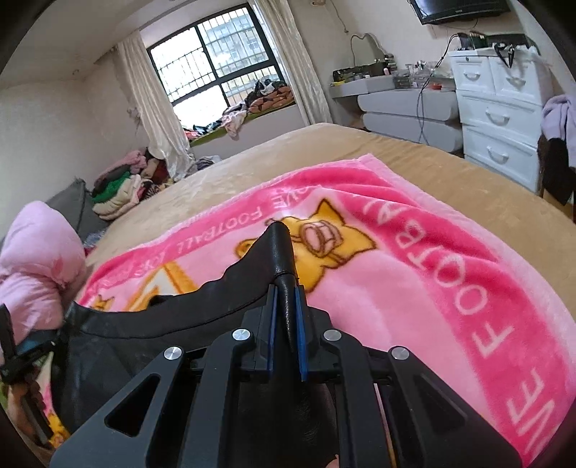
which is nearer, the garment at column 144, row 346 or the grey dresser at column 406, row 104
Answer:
The garment
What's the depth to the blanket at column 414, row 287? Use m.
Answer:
Roughly 0.19 m
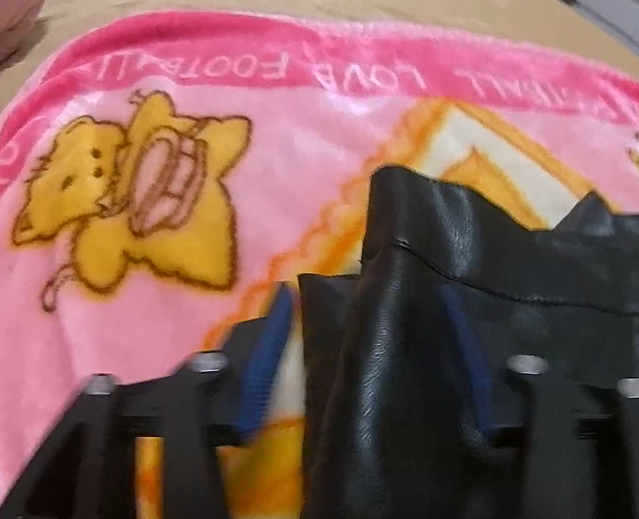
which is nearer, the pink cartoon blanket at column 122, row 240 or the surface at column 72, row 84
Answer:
The pink cartoon blanket at column 122, row 240
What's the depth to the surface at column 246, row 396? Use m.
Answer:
Roughly 0.07 m
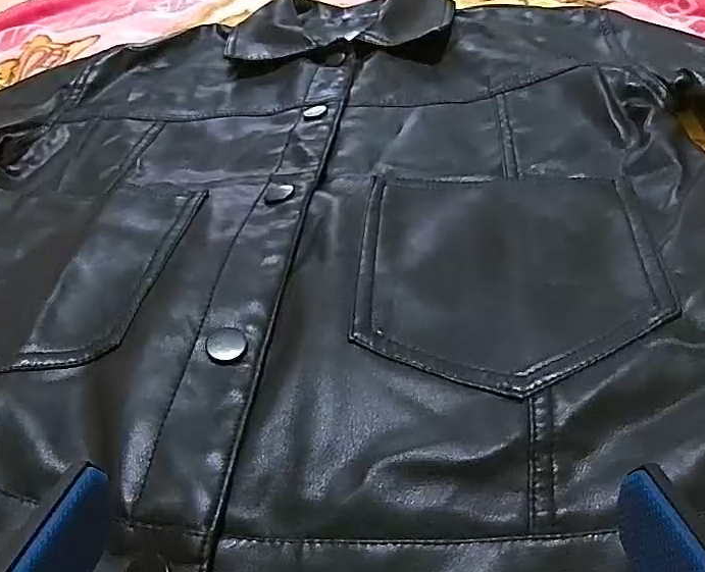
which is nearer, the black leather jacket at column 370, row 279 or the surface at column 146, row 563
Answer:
The surface at column 146, row 563
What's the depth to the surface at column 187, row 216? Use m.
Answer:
Roughly 0.32 m
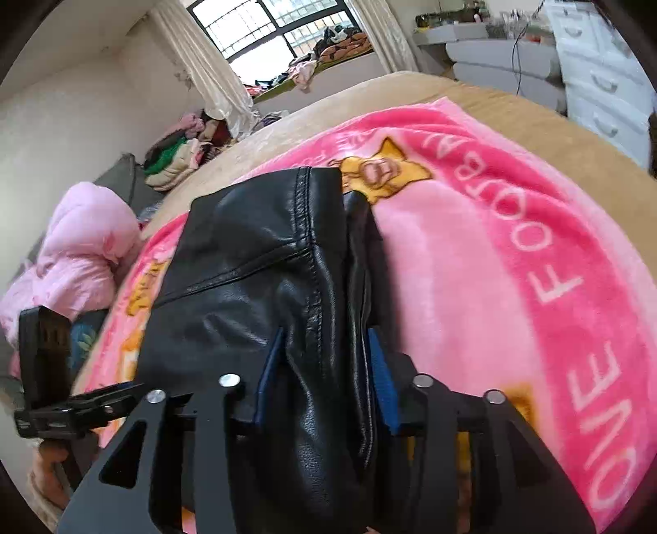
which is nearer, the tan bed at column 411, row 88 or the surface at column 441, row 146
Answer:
The surface at column 441, row 146
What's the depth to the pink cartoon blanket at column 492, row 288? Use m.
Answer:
Roughly 0.15 m
